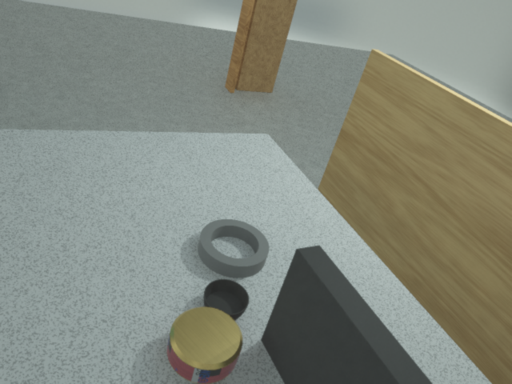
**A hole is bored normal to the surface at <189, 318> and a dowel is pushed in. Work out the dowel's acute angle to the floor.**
90 degrees.

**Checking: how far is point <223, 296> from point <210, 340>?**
0.11 m.

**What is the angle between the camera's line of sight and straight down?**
58 degrees.

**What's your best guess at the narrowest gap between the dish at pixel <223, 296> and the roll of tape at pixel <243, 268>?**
0.03 m.

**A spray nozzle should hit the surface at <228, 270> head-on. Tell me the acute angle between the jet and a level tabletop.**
0 degrees.

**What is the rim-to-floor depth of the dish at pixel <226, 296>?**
0.02 m.

